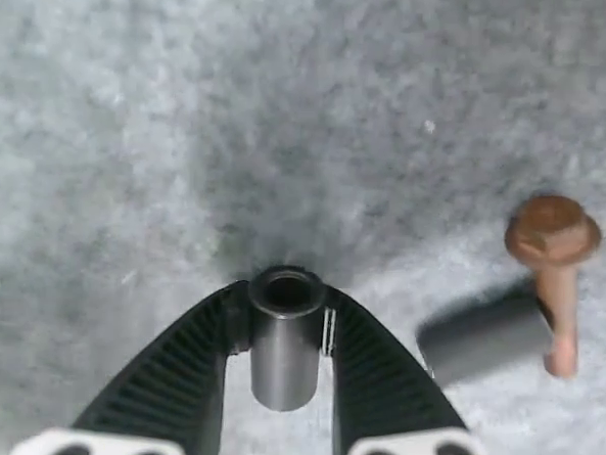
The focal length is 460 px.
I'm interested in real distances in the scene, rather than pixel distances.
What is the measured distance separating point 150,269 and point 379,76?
75 millimetres

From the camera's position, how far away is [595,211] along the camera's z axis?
4.77 inches

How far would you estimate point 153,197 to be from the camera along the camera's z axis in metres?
0.110

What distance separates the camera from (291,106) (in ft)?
0.326

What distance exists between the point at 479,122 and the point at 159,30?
0.232 ft

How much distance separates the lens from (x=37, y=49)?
8.9cm

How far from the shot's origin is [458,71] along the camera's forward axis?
3.83 inches

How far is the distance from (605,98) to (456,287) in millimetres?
61

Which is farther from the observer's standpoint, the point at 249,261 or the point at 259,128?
the point at 249,261

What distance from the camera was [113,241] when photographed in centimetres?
11.6

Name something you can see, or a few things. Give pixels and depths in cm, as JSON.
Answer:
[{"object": "dark upright sleeve", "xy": [284, 362], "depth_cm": 11.6}, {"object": "copper bolt", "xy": [553, 259], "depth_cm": 11.1}]

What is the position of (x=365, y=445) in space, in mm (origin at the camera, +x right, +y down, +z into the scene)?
(10, 35, 75)

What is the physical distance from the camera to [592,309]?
143mm

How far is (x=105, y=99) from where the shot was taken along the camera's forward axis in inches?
3.77

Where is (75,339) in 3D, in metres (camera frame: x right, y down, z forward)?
(-0.066, 0.032, 0.135)

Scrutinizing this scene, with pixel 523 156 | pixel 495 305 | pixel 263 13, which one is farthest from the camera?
pixel 495 305

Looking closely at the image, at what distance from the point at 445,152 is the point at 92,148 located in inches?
3.14

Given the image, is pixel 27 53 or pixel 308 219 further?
pixel 308 219
